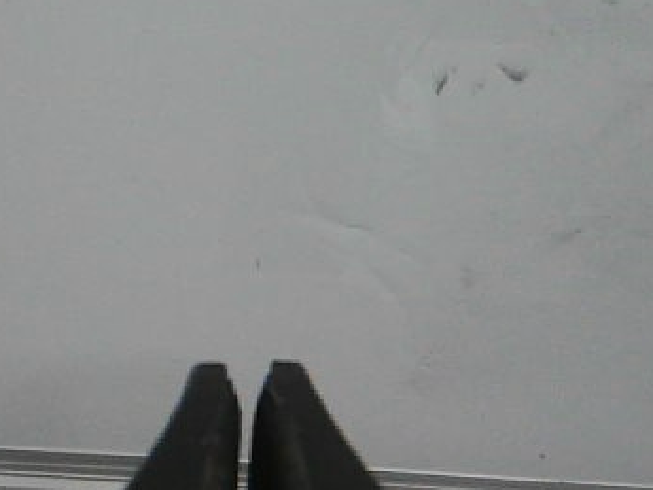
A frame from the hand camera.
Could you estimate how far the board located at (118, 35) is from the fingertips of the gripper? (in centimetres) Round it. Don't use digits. fourteen centimetres
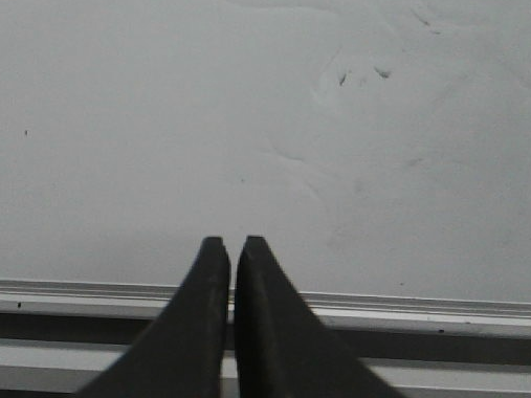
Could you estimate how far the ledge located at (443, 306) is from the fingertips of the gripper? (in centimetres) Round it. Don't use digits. eighteen centimetres
